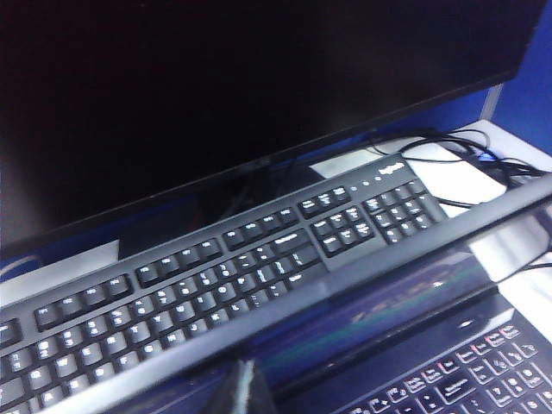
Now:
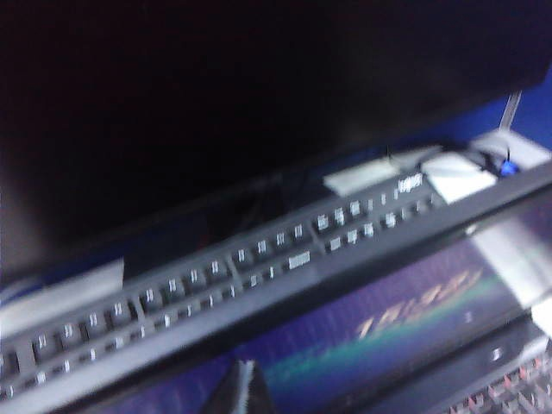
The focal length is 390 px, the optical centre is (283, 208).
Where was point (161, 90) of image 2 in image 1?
[161, 74]
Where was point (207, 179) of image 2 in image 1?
[201, 160]
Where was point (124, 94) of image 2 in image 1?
[127, 77]
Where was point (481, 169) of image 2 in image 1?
[461, 160]
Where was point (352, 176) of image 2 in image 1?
[337, 163]
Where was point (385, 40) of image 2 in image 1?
[367, 33]
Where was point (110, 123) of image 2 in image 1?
[113, 104]
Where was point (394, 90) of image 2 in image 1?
[376, 80]
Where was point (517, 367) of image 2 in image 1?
[484, 334]
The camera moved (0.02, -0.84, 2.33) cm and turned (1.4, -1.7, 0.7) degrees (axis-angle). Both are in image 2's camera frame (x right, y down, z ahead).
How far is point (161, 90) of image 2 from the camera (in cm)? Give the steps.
Match in image 1: (161, 74)
Lens distortion: small
With the camera's turn undone = (161, 74) rotated by (-1.4, 1.7, -0.7) degrees = (173, 87)
Disparity in x = 173 - 161 = 12 px
Pixels from centre = 173 - 283 = -110 px
Depth = (focal length × move right - pixels from centre × move ahead) / disparity = (390 × 0.02 - (-110) × 2.33) / 12 = (7.8 - (-256.3)) / 12 = 264.1 / 12 = 22.0 cm
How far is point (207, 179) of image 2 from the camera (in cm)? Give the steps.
Match in image 1: (201, 160)
Lens distortion: small
With the camera's turn undone = (201, 160) rotated by (-1.4, 1.7, -0.7) degrees = (213, 171)
Disparity in y = 171 - 179 = -8 px, too small to triangulate
Estimated depth ≈ 27.4 cm
